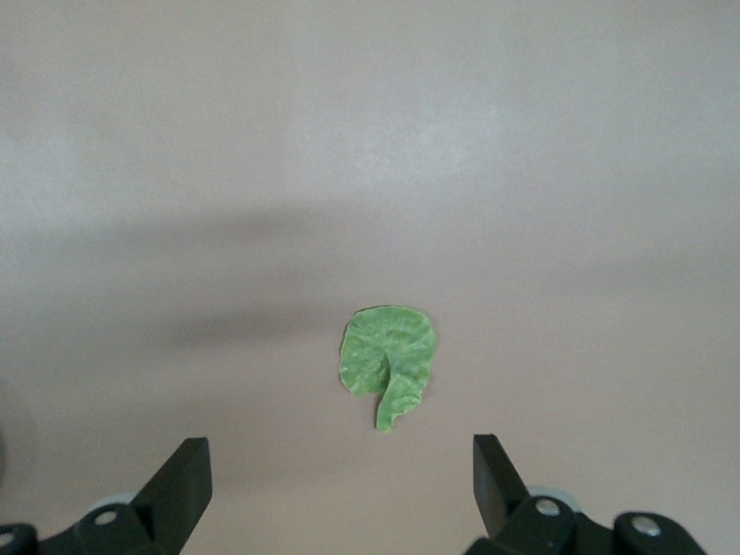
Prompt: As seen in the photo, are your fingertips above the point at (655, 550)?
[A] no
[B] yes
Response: B

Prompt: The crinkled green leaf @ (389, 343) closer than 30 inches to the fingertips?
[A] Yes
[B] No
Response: A

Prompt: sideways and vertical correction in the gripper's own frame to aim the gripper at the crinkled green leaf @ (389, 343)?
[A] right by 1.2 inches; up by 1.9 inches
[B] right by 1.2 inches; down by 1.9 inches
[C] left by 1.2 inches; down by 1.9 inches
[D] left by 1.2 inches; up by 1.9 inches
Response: B

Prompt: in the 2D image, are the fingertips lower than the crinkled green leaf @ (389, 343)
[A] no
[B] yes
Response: B

